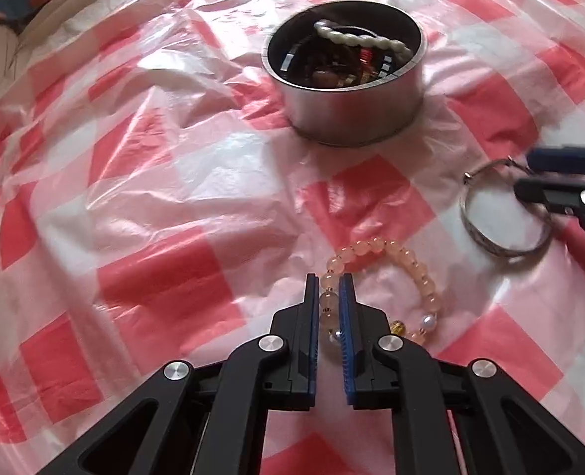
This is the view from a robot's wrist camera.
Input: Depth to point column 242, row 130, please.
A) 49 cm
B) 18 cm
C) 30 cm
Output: B) 18 cm
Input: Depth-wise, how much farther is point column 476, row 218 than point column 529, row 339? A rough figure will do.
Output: 3 cm
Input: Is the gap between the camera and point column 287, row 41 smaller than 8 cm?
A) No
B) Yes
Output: A) No
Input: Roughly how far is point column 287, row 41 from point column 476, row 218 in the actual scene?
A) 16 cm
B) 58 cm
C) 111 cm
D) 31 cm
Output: A) 16 cm
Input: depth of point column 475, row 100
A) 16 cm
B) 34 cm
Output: A) 16 cm
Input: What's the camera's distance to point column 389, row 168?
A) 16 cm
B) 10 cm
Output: A) 16 cm
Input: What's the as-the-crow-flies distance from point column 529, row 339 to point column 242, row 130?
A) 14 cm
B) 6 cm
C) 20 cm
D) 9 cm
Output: C) 20 cm
